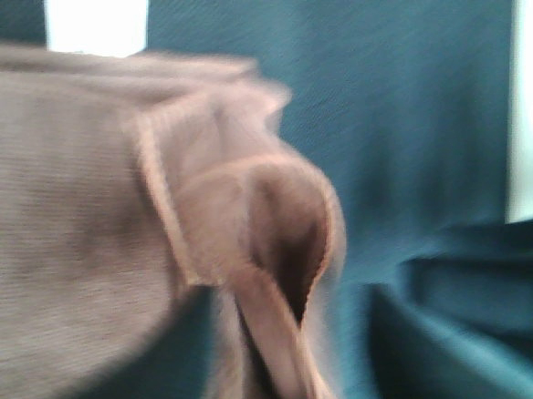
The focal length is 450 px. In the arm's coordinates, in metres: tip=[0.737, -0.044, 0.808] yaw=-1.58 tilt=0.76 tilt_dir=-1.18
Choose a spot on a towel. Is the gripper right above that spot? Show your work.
Towel: pixel (91, 228)
Going straight down, the gripper lands at: (163, 265)
Error right in the image: about -0.026 m
Error up in the image: about 0.017 m
Image right, in the arm's axes = (cos(yaw), sin(yaw)) = (cos(-1.58), sin(-1.58)) = (-0.009, -1.000)
Image up, in the arm's axes = (-sin(yaw), cos(yaw)) = (1.000, -0.009)
Move = error right * image right + error up * image up = -0.026 * (-0.009, -1.000) + 0.017 * (1.000, -0.009) = (0.017, 0.026) m
New position = tip + move = (0.737, -0.044) + (0.017, 0.026) = (0.754, -0.018) m
Length of the move = sqrt(0.017^2 + 0.026^2) = 0.031 m
Lined up (within 0.02 m)? 0.031 >= 0.02, so no
